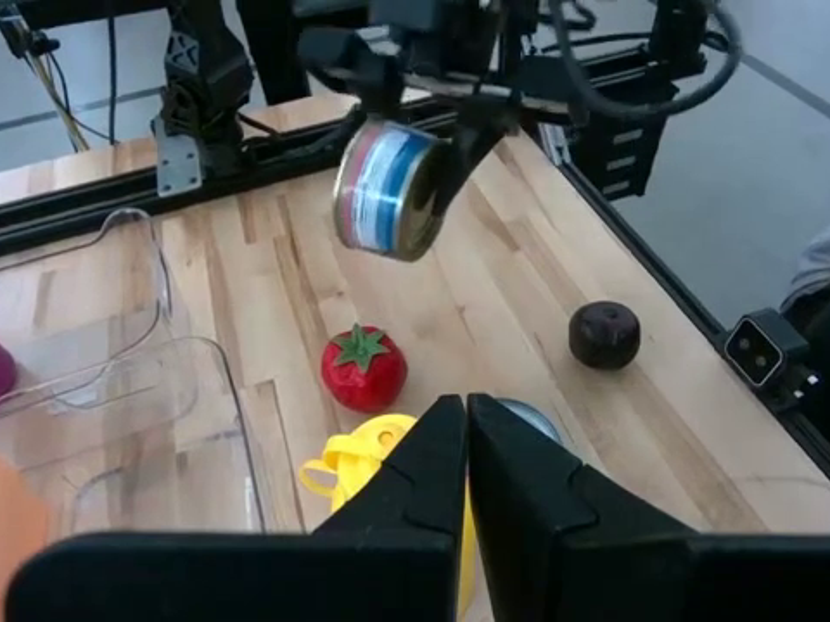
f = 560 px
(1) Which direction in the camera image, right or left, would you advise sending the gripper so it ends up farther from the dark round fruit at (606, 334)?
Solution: left
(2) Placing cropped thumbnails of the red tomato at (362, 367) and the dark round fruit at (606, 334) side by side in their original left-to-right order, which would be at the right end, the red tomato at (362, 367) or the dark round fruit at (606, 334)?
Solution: the dark round fruit
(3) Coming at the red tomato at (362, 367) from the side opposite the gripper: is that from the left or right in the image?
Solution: left
